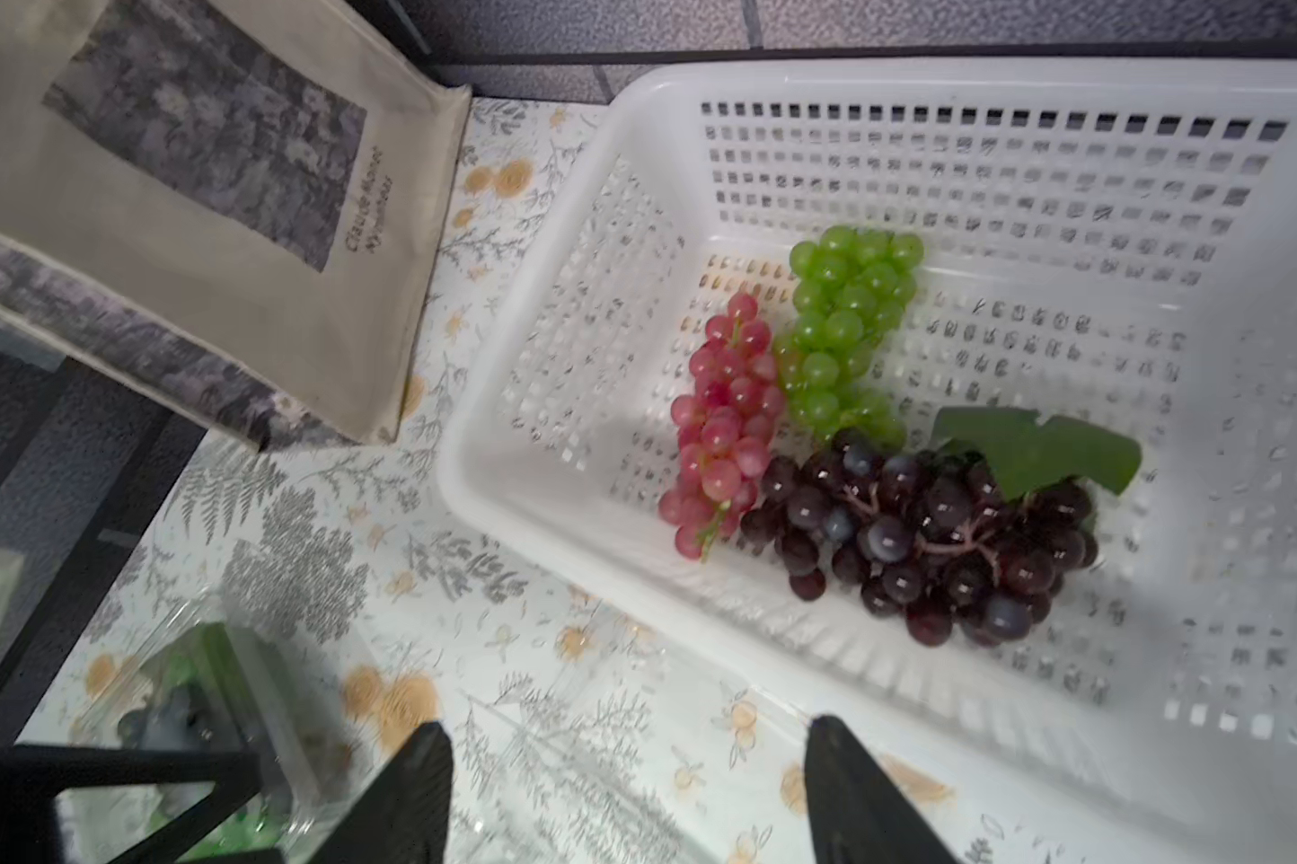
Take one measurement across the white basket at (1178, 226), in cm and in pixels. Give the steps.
Actual size ≈ 28.0 cm
Edges: (955, 783), (963, 60)
Apparent size = √((963 − 955)² + (783 − 60)²) = 723 px
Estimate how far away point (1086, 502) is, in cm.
24.9
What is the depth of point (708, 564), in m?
0.330
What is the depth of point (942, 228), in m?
0.336
